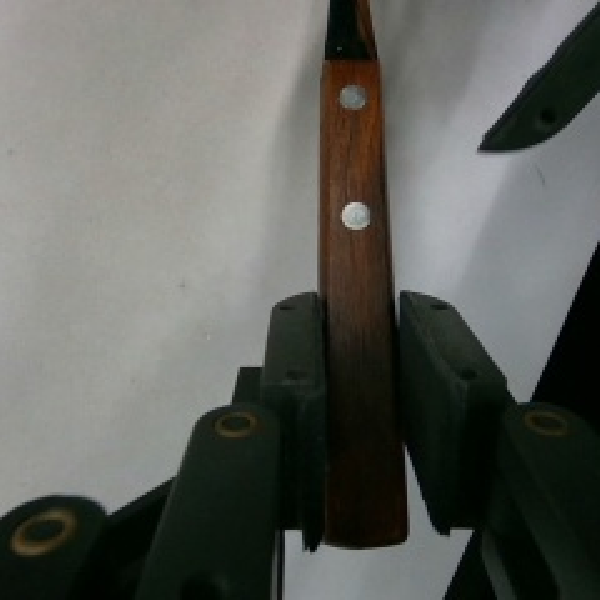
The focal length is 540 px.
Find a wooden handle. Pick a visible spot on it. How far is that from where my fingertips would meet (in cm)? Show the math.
Where the fingertips would meet: pixel (360, 336), depth ≈ 11.4 cm
Wooden handle: pixel (363, 441), depth ≈ 8.4 cm
Forward = object depth - fingertip depth = 8.4 - 11.4 = -3.0 cm
Right of the fingertips ≈ -0.2 cm
Down from the fingertips ≈ 1.4 cm
Distance = √(forward² + right² + down²) = √((-3.0)² + (-0.2)² + 1.4²) = 3.3 cm
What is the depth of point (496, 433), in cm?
6.8
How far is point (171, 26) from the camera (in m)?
0.139
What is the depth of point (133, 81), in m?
0.138
